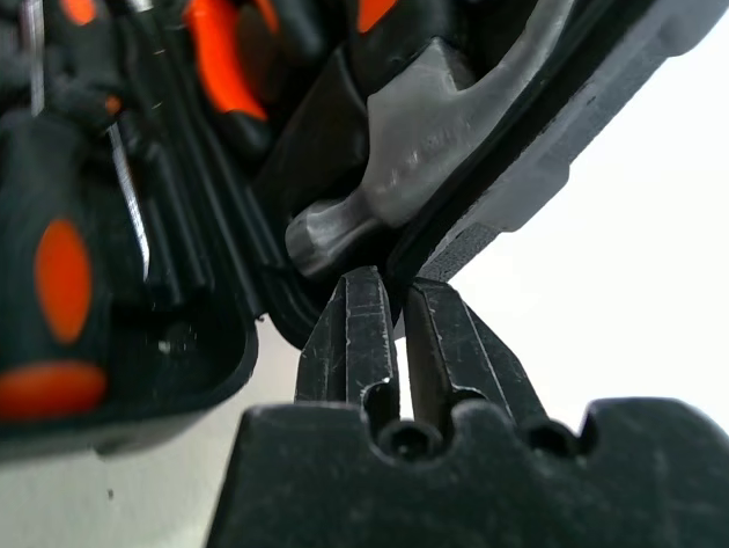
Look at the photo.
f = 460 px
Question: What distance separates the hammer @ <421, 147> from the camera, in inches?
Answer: Approximately 4.2 in

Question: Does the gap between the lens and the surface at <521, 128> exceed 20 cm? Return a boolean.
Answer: False

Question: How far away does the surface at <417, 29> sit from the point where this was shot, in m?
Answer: Approximately 0.110 m

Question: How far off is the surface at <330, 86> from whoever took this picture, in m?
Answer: Approximately 0.137 m

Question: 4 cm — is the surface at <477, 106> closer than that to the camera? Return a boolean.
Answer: False

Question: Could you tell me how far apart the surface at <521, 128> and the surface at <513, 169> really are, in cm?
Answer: Approximately 0.8 cm

